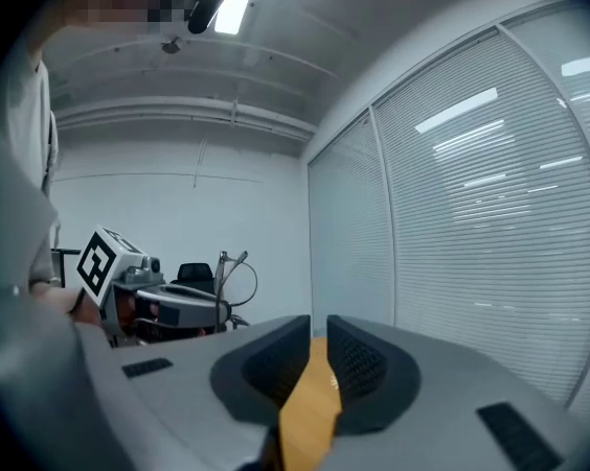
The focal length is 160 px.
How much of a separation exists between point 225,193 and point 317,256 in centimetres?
131.9

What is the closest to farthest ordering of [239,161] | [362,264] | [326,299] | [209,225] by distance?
[362,264] < [326,299] < [209,225] < [239,161]

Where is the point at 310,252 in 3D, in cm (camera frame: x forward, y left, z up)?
(191.2, -18.4, -20.5)

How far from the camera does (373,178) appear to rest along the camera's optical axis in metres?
0.997

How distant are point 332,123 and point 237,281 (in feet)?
6.651

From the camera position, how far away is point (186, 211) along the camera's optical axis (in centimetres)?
166.7

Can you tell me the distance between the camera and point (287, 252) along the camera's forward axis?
193.0 cm

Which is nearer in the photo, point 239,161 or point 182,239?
point 182,239

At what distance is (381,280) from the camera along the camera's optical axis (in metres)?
0.931

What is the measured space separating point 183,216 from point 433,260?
2265 mm

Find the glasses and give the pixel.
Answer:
(232,275)

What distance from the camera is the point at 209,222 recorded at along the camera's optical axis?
5.681 feet

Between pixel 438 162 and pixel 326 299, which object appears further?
pixel 326 299

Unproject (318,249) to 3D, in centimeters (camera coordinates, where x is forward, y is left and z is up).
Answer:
(171.4, -25.8, -15.0)

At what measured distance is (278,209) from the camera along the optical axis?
1978 mm

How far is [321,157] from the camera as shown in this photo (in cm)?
165.9

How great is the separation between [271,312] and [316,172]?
5.751 ft

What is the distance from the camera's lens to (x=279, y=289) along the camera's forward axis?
1.848 meters
